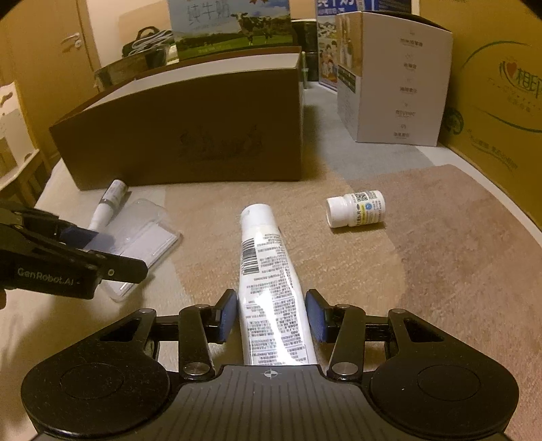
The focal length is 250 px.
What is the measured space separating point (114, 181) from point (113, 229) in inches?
2.62

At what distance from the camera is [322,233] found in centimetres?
20.7

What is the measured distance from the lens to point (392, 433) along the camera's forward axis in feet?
0.113

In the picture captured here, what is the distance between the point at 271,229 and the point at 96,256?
113 millimetres

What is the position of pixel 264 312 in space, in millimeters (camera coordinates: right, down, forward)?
(-3, 37, 120)

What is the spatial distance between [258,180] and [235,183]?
26 millimetres

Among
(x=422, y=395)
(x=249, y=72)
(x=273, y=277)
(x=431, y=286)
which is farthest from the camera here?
(x=249, y=72)

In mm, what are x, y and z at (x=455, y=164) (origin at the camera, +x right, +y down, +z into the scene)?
(255, -97, 270)

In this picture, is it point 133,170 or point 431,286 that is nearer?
point 431,286

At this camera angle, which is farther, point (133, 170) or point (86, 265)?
point (133, 170)

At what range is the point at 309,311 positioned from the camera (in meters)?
0.122

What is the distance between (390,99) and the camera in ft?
0.863

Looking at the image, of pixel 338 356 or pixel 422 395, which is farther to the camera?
pixel 338 356

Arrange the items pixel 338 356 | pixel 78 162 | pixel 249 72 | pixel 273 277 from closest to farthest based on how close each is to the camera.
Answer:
pixel 338 356, pixel 273 277, pixel 249 72, pixel 78 162

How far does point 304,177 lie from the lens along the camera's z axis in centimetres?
26.5

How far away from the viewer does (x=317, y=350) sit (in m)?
0.127

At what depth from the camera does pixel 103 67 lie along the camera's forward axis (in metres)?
0.403

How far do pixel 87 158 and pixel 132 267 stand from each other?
218 mm

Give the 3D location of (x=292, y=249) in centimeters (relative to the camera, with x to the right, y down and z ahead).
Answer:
(1.8, 1.1, 19.9)

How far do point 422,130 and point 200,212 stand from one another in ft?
1.031

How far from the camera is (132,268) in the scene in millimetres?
159

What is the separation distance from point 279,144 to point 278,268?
14.1 centimetres

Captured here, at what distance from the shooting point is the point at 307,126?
0.361 metres
